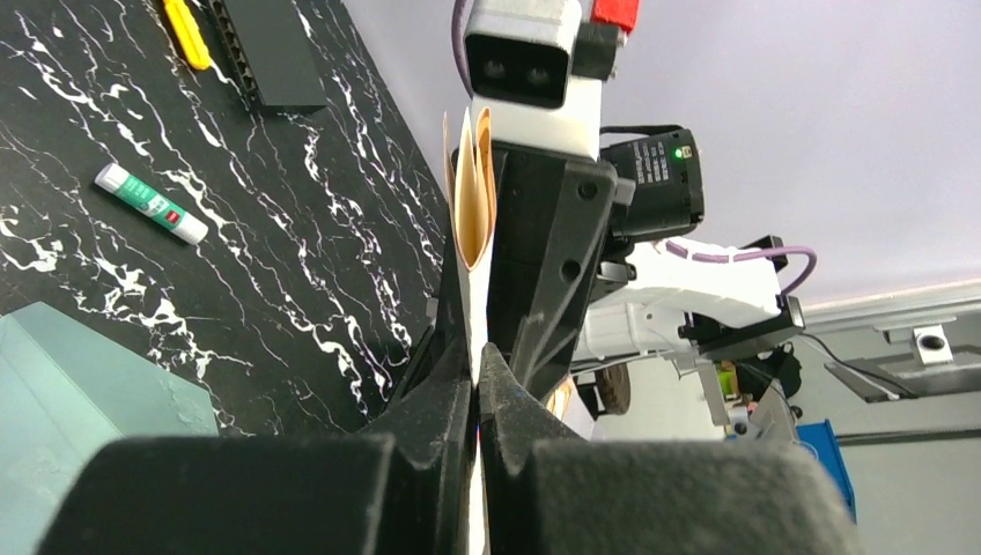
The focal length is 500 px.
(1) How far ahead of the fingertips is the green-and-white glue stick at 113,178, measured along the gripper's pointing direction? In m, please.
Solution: 0.206 metres.
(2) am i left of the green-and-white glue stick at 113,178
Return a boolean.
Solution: False
